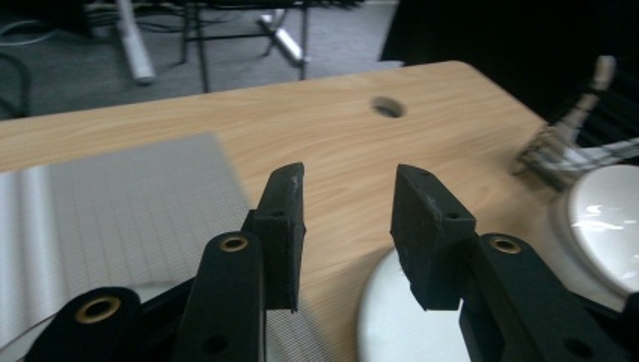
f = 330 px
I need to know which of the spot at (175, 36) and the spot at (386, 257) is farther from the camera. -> The spot at (175, 36).
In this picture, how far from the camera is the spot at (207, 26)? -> 1767 millimetres.
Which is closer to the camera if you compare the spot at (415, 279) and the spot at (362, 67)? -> The spot at (415, 279).
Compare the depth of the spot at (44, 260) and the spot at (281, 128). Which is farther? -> The spot at (281, 128).
